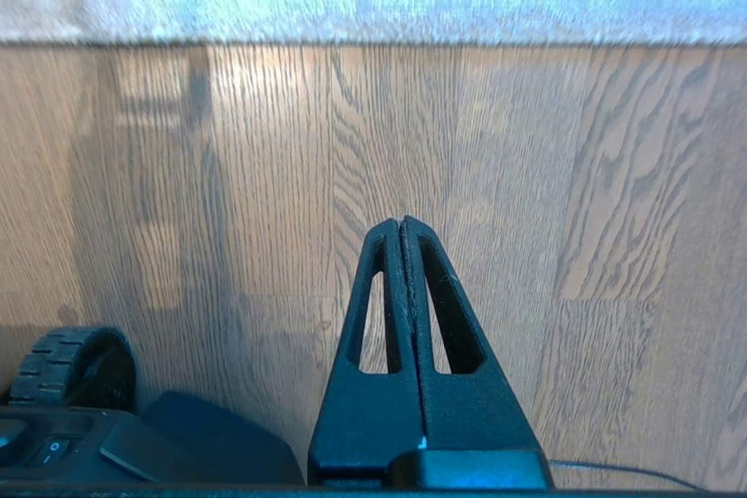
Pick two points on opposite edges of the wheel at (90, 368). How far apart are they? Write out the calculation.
Physical size ≈ 12.1 cm
Edge pixels: (20, 365), (134, 370)
Size in the image = √((134 - 20)² + (370 - 365)²) = 114 px
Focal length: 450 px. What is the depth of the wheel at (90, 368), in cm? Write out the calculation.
Distance from the camera = focal length × physical size / size in the image = 450 × 12.1 / 114 = 47.8 cm
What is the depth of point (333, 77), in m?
0.439
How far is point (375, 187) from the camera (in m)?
0.474
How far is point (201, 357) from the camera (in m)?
0.554
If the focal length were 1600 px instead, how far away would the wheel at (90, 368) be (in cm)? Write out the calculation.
Distance from the camera = focal length × physical size / size in the image = 1600 × 12.1 / 114 = 169.8 cm
